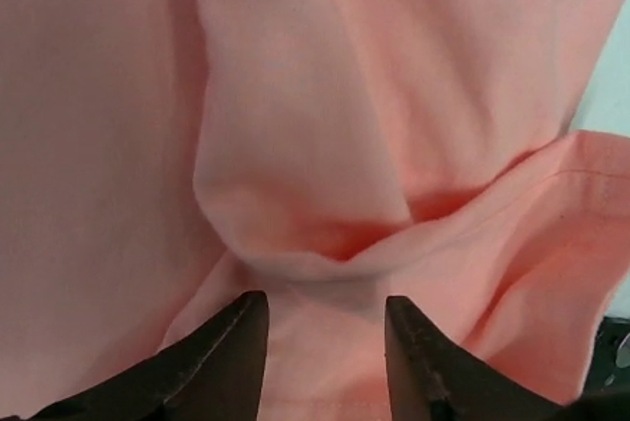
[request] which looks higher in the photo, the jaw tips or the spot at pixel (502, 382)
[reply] the jaw tips
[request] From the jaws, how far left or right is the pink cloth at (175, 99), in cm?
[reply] 3.3 centimeters to the left
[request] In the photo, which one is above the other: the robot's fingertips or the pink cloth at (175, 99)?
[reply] the pink cloth at (175, 99)
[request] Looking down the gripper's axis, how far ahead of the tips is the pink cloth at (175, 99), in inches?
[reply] 0.9 inches
